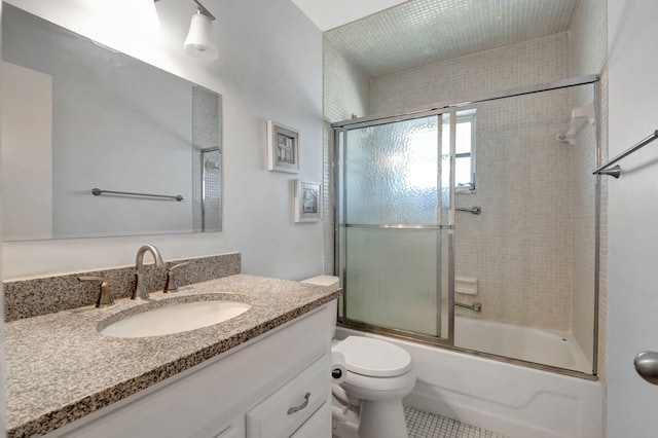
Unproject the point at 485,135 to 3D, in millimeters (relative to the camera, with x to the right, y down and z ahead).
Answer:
(1271, -679, 2484)

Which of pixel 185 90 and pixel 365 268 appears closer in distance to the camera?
pixel 185 90

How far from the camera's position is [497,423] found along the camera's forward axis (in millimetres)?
1676

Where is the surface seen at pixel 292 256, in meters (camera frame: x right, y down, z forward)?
(-0.23, 0.23, 1.91)

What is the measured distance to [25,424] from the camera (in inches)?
15.8

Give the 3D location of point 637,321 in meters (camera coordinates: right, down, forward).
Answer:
(0.70, 0.23, 0.70)

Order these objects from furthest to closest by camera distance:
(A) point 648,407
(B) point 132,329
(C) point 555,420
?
(C) point 555,420
(B) point 132,329
(A) point 648,407

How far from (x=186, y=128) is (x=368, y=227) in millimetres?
1346

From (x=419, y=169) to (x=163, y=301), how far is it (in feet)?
5.24

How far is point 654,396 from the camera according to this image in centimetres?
60

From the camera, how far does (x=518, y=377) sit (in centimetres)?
164

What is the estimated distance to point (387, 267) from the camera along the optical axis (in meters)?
2.14

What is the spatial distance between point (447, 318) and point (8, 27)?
223 centimetres

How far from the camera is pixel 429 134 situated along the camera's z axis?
1.94m

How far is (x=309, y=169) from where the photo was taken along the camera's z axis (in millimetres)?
2070

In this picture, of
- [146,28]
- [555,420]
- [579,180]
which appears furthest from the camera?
[579,180]

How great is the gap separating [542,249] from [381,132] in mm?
1501

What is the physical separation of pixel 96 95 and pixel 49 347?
803 mm

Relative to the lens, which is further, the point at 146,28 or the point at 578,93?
the point at 578,93

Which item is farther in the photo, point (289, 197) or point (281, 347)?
point (289, 197)

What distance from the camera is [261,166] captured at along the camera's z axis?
167 cm

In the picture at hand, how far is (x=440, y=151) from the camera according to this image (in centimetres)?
189

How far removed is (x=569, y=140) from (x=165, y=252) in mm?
2580
